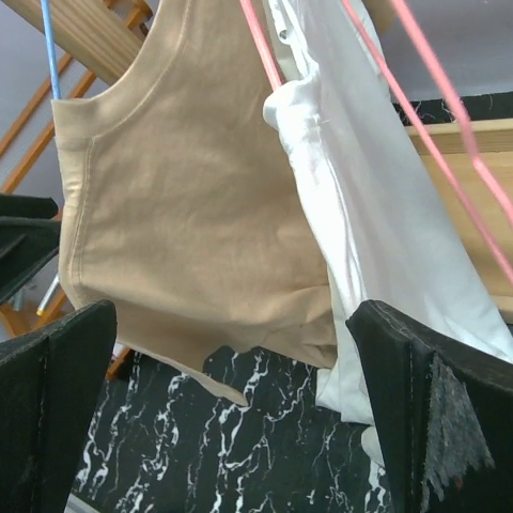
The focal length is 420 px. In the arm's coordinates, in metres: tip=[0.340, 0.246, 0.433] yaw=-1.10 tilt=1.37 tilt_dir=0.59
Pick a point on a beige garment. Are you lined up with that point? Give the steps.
Beige garment: pixel (186, 230)
Spot straight below the gripper: (428, 412)
Gap right in the image ≈ -0.131 m
Gap up in the image ≈ 0.133 m
Image right, in the arm's axes = (cos(yaw), sin(yaw)) = (cos(-1.10), sin(-1.10)) = (0.454, -0.891)
Image up, in the arm's axes = (-sin(yaw), cos(yaw)) = (0.891, 0.454)
Move = gap right × image right + gap up × image up = -0.131 × (0.454, -0.891) + 0.133 × (0.891, 0.454) = (0.059, 0.177) m
Target = tip + move = (0.340, 0.246) + (0.059, 0.177) = (0.399, 0.423) m
Length of the move = √(0.059² + 0.177²) = 0.187 m
Lined up (within 0.02 m)? 0.187 ≥ 0.02, so no
